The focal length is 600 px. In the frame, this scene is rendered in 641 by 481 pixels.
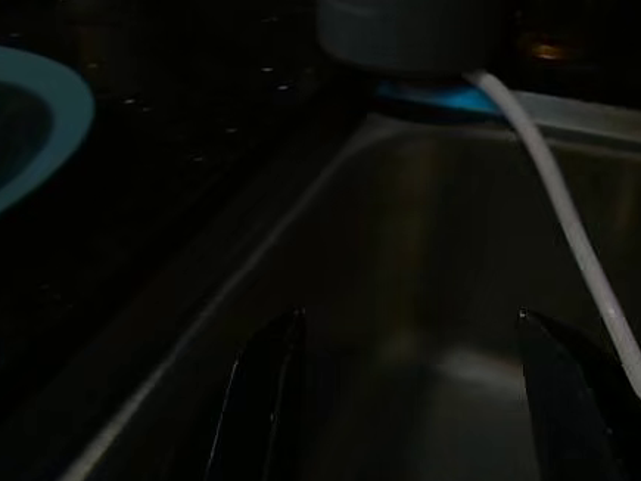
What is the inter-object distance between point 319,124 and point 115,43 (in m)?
0.14

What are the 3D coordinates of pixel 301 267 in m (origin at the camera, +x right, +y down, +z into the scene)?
(-0.009, 0.012, 0.279)

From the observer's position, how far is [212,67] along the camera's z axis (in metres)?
0.33

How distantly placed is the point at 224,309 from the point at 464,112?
0.20m

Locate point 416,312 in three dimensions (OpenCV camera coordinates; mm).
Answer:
(64, 47, 392)

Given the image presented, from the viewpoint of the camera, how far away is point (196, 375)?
205 millimetres

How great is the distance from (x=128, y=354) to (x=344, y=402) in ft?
0.69

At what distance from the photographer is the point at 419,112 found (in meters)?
0.35

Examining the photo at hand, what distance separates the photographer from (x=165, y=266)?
20.1 cm

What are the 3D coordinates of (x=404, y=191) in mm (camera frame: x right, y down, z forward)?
(49, -29, 341)

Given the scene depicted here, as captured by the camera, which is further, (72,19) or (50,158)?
(72,19)

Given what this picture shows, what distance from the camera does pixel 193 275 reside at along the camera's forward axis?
0.21 meters

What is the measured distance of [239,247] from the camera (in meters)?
0.23

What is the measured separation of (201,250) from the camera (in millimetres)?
217

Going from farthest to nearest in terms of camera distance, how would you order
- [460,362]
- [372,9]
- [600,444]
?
[460,362]
[372,9]
[600,444]

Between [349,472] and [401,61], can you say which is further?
[349,472]

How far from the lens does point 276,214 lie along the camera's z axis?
0.852ft

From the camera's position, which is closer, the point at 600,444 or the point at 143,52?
the point at 600,444

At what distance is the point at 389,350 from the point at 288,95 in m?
0.19

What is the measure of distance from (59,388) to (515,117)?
0.880 ft

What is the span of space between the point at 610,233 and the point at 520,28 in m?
0.13

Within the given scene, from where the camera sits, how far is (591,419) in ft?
0.26

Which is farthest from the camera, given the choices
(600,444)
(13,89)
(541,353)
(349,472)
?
(349,472)
